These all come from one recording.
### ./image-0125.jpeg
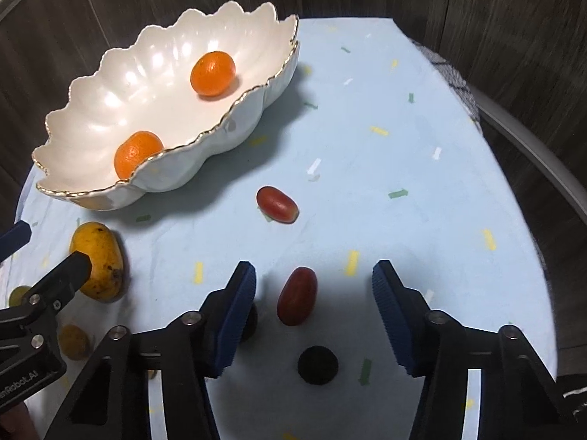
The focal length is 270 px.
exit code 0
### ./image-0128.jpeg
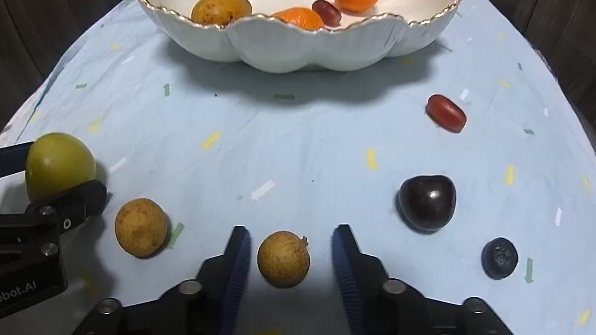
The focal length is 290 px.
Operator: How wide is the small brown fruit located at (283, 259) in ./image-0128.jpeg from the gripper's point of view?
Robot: 2.1cm
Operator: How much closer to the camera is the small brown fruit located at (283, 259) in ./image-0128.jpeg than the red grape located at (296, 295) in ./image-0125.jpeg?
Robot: 2.4cm
